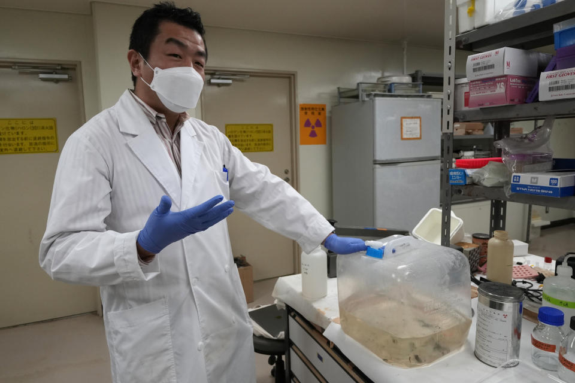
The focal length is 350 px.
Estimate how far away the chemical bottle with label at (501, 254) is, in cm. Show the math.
Edge pixels: (501, 230), (498, 282)
Real size ≈ 18.8 cm
Size in pixels = √((501 - 498)² + (282 - 230)²) = 52 px
Depth = focal length · real size / size in pixels = 350 · 18.8 / 52 = 126.5 cm
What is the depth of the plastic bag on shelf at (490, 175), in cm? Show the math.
Edge pixels: (471, 174), (510, 174)
Real size ≈ 12.2 cm
Size in pixels = 510 - 471 = 39 px
Depth = focal length · real size / size in pixels = 350 · 12.2 / 39 = 109.5 cm
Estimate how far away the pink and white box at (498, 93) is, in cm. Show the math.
Edge pixels: (468, 91), (534, 86)
Real size ≈ 19.1 cm
Size in pixels = √((534 - 468)² + (91 - 86)²) = 66 px
Depth = focal length · real size / size in pixels = 350 · 19.1 / 66 = 101.3 cm
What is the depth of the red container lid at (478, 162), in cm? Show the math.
Edge pixels: (455, 164), (503, 162)
Real size ≈ 16.2 cm
Size in pixels = √((503 - 455)² + (164 - 162)²) = 48 px
Depth = focal length · real size / size in pixels = 350 · 16.2 / 48 = 118.1 cm
